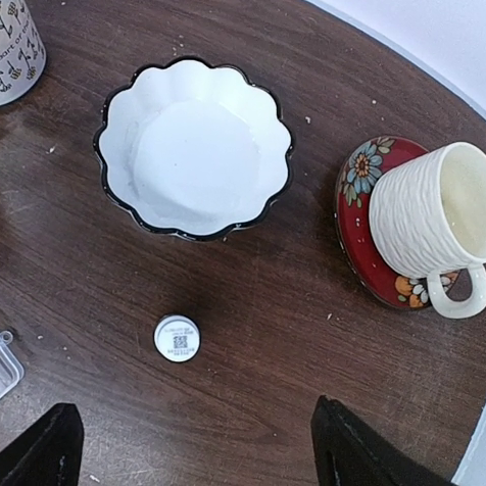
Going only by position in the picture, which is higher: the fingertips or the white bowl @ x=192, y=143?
the white bowl @ x=192, y=143
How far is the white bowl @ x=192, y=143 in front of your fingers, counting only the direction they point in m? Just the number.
0.211
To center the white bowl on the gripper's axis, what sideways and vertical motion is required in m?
left 0.002, up 0.049
